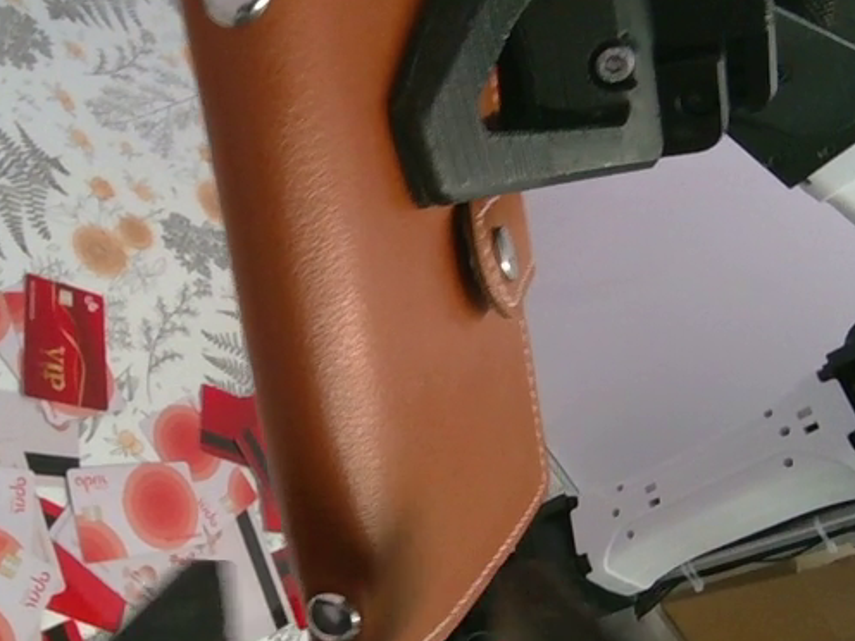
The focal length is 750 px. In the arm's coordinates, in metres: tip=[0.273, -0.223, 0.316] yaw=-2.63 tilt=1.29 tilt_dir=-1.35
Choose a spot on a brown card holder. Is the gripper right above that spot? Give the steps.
Brown card holder: pixel (383, 281)
Where the gripper would land: (367, 600)
Offset right in the picture ≈ -0.018 m (as if seen from straight overhead; perspective puts the point's pixel right of the landing spot)
Offset up in the picture ≈ 0.029 m
Picture right, in the arm's axes = (cos(yaw), sin(yaw)) = (cos(-2.63), sin(-2.63)) = (-0.872, -0.490)
Picture up, in the arm's axes = (-sin(yaw), cos(yaw)) = (0.490, -0.872)
Move = offset right × picture right + offset up × picture up = -0.018 × (-0.872, -0.490) + 0.029 × (0.490, -0.872) = (0.030, -0.016) m
Target = tip + move = (0.273, -0.223) + (0.030, -0.016) = (0.303, -0.239) m
Distance to move = √(0.030² + (-0.016)²) = 0.034 m
Lined up (within 0.02 m)? 0.034 ≥ 0.02, so no
